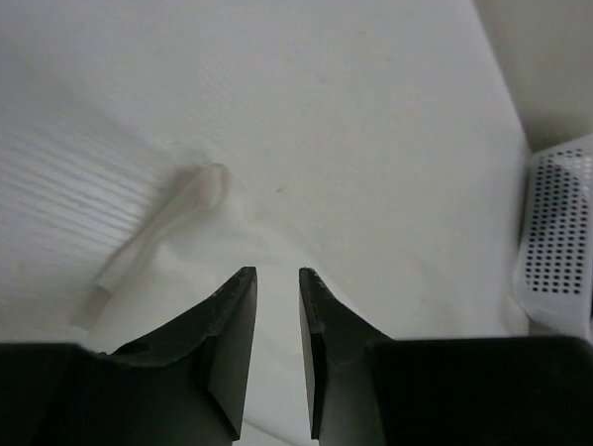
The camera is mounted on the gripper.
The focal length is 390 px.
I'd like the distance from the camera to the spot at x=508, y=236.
615 mm
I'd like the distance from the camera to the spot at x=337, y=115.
279 mm
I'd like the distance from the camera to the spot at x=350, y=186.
293 mm
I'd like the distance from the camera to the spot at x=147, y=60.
174 mm
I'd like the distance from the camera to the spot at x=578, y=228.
593 mm
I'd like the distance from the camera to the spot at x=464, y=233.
471 mm
